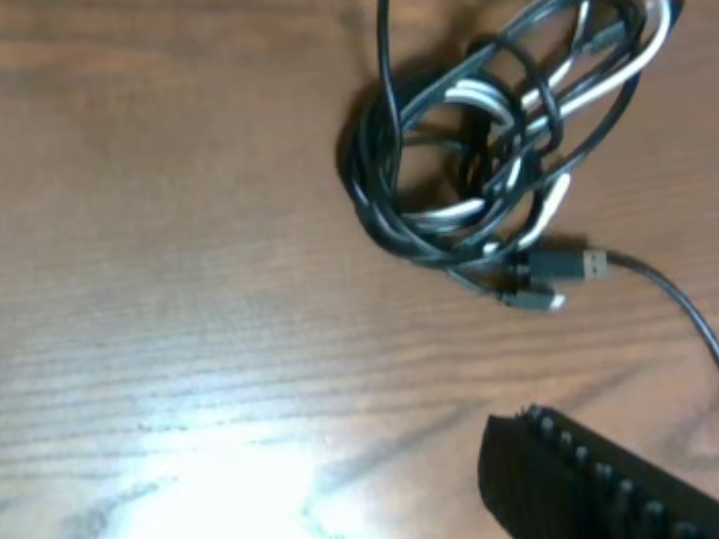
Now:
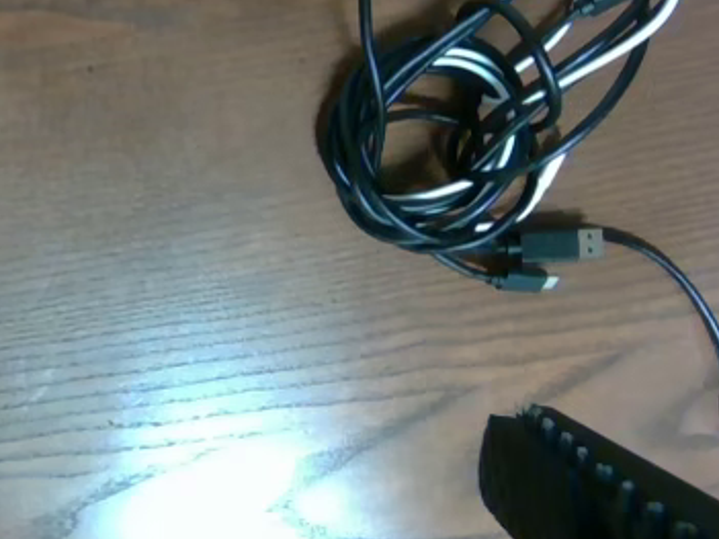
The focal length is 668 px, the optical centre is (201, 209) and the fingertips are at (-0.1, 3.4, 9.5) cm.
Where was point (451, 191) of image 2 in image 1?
[463, 210]
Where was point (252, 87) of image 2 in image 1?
[278, 113]
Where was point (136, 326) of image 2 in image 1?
[166, 334]
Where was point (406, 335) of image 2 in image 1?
[421, 349]
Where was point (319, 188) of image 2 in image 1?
[339, 208]
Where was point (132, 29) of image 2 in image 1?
[169, 60]
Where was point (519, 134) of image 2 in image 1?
[524, 157]
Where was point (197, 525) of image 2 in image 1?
[219, 530]
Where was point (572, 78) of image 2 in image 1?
[571, 106]
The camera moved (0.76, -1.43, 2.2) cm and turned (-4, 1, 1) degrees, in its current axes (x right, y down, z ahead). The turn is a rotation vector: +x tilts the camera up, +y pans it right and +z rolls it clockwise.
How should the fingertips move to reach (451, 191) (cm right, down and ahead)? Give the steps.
Same point in image 1: (463, 210)
Lens distortion: small
With the camera's turn undone = (463, 210) rotated by (4, -1, -1) degrees = (450, 159)
Shift in y = 159 - 191 = -32 px
Pixels from centre = 159 - 209 = -50 px
Depth = (focal length * move down - pixels from centre * move ahead) / shift = (668 * (-1.43) - (-50) * 2.2) / (-32) = (-955.24 - (-110)) / (-32) = -845.24 / (-32) = 26.4 cm
Right of the camera = (x - centre x) * depth / focal length = (451 - 201) * 26.4 / 668 = 9.9 cm
Down from the camera = (y - centre y) * depth / focal length = (191 - 209) * 26.4 / 668 = -0.7 cm
Offset = (right, down, depth) - fingertips = (9.9, -0.7, 26.4) - (-0.1, 3.4, 9.5) = (10.0, -4.1, 16.9) cm
Between the fingers? no
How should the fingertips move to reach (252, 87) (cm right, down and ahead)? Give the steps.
Same point in image 1: (278, 113)
Lens distortion: small
With the camera's turn undone = (278, 113) rotated by (4, -1, -1) degrees = (265, 64)
Shift in y = 64 - 87 = -23 px
Pixels from centre = 64 - 209 = -145 px
Depth = (focal length * move down - pixels from centre * move ahead) / shift = (668 * (-1.43) - (-145) * 2.2) / (-23) = (-955.24 - (-319)) / (-23) = -636.24 / (-23) = 27.7 cm
Right of the camera = (x - centre x) * depth / focal length = (252 - 201) * 27.7 / 668 = 2.1 cm
Down from the camera = (y - centre y) * depth / focal length = (87 - 209) * 27.7 / 668 = -5.1 cm
Offset = (right, down, depth) - fingertips = (2.1, -5.1, 27.7) - (-0.1, 3.4, 9.5) = (2.2, -8.5, 18.2) cm
Between the fingers? no
